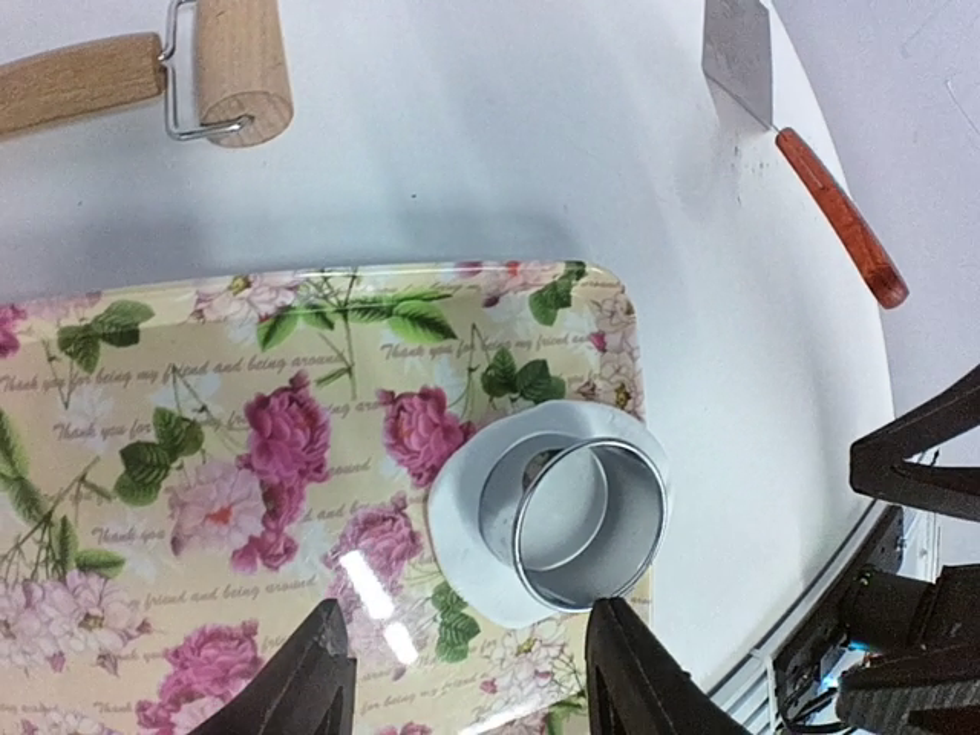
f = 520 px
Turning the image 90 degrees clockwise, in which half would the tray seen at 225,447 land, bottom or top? Top.
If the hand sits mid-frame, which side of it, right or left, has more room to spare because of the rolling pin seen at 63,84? Right.
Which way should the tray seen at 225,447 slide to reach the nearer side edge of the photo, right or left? Left.
